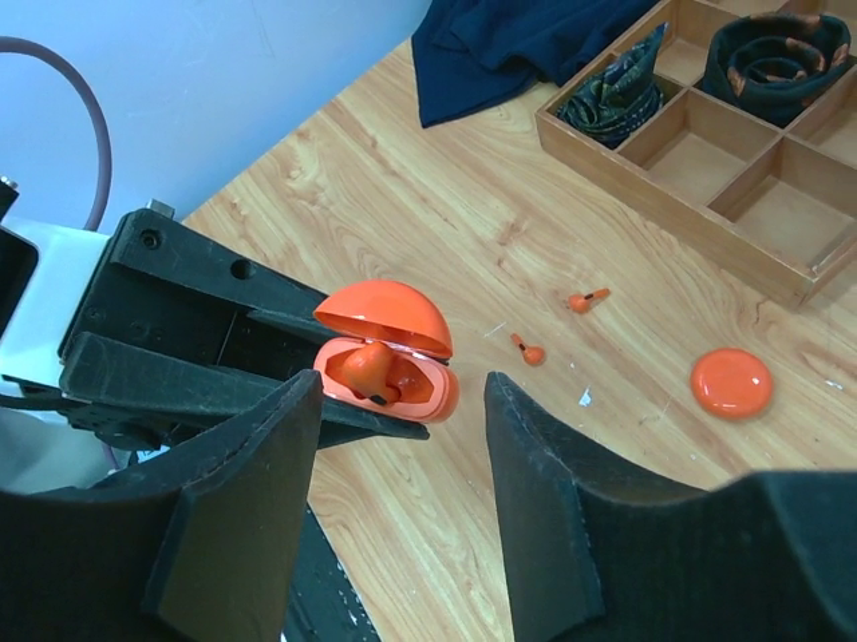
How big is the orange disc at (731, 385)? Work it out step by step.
Real size ~ 4.8 cm
Endpoints: (731, 348), (731, 419)
Apparent size = 419 - 348 = 71 px
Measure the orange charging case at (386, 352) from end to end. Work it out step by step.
Real size ~ 4.4 cm
Endpoints: (386, 281), (386, 415)
Apparent size = 415 - 281 = 134 px
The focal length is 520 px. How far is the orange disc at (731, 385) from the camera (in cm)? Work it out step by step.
Distance from the camera = focal length * real size / apparent size = 520 * 4.8 / 71 = 35.2 cm
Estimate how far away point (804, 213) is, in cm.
39.4
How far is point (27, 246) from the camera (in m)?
0.176
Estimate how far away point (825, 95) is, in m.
0.380
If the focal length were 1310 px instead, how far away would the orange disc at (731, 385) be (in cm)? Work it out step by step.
Distance from the camera = focal length * real size / apparent size = 1310 * 4.8 / 71 = 88.6 cm
